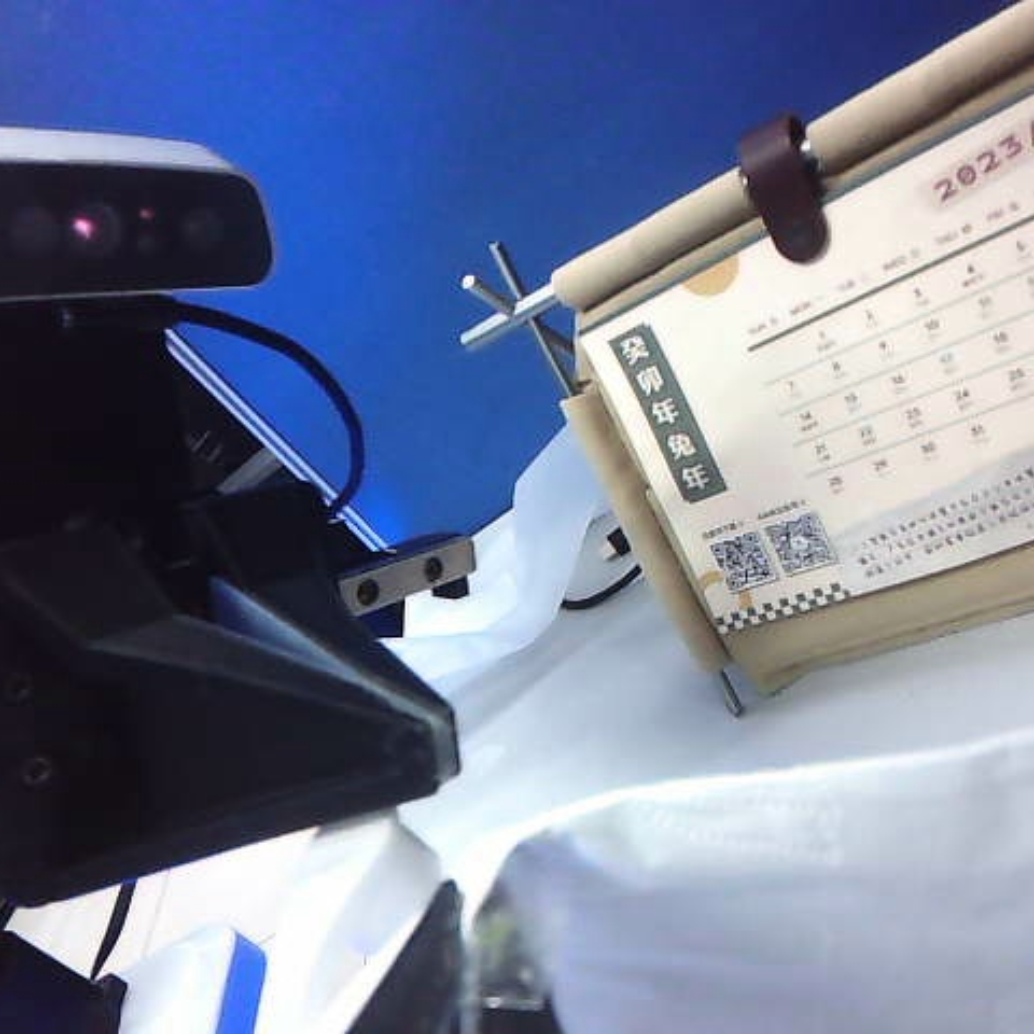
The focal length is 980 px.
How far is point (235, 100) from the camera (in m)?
0.448
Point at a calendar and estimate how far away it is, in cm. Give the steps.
Position in the image: (989, 375)
Edges: (842, 194), (1012, 547)
Size in pixels = √((1012 − 842)² + (547 − 194)²) = 392 px
Physical size ≈ 11.2 cm
Depth = focal length × physical size / size in pixels = 980 × 11.2 / 392 = 28.0 cm
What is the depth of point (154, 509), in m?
0.192
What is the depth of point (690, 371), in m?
0.308
